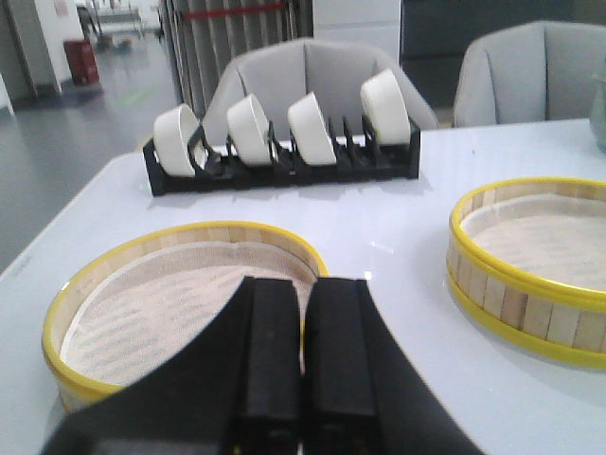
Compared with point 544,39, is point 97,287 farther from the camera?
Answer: No
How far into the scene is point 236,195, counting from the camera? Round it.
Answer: 68 centimetres
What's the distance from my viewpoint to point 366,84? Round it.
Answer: 68 centimetres
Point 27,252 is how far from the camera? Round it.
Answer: 57 centimetres
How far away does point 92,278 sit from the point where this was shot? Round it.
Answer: 42 centimetres
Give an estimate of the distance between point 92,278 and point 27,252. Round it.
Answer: 22 centimetres
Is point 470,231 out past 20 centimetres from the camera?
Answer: Yes
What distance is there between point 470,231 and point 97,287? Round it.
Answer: 36 centimetres
